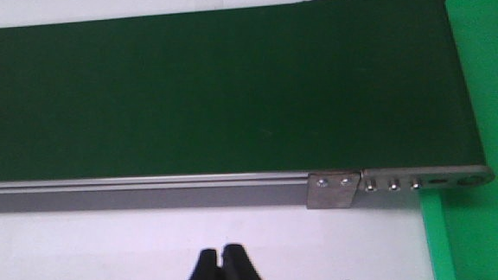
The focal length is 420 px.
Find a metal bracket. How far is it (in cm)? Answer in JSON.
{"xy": [331, 190], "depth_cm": 30.4}
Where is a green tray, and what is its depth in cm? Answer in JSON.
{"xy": [460, 217], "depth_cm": 32.2}
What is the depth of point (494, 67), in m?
0.37
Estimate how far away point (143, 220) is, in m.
0.36
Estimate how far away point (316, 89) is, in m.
0.31
